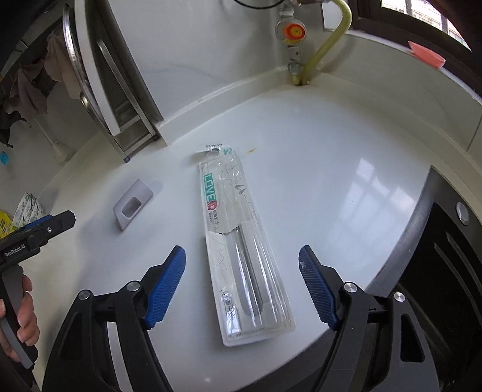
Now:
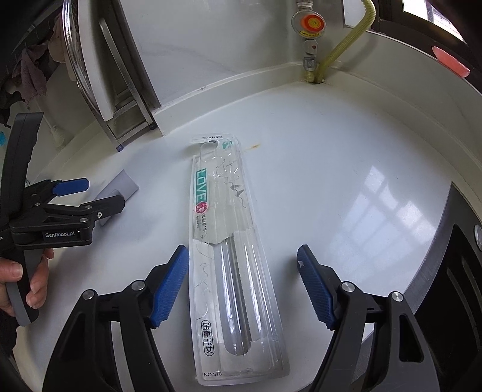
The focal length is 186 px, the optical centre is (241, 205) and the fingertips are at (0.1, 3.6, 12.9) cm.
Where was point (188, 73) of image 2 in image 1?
[186, 87]
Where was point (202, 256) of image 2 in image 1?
[217, 244]
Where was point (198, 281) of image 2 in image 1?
[216, 262]
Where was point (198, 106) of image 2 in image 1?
[197, 116]
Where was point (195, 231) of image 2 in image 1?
[209, 225]
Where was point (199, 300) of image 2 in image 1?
[219, 276]
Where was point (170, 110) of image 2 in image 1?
[173, 122]
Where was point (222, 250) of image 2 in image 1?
[233, 237]
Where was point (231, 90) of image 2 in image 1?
[226, 99]
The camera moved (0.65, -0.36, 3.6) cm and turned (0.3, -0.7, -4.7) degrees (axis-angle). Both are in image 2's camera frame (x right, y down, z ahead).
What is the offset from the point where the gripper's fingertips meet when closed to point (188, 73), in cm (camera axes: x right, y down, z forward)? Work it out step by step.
Same point in image 1: (186, 87)
Lens distortion: too large to triangulate
Depth ≈ 21.2 cm
Right of the camera ≈ -7.7 cm
Down from the camera ≈ -19.2 cm
Offset = (right, down, depth) - fingertips = (-7.7, -19.2, 21.2) - (0.1, 3.6, 12.9) = (-7.8, -22.8, 8.3) cm
Between the fingers? no
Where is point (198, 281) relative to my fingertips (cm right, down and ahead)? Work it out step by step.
Same point in image 1: (216, 262)
Lens distortion: too large to triangulate
Depth ≈ 12.0 cm
Right of the camera ≈ -3.1 cm
Down from the camera ≈ 5.3 cm
Offset = (right, down, depth) - fingertips = (-3.1, 5.3, 12.0) - (0.1, 3.6, 12.9) = (-3.2, 1.7, -0.9) cm
Between the fingers? maybe
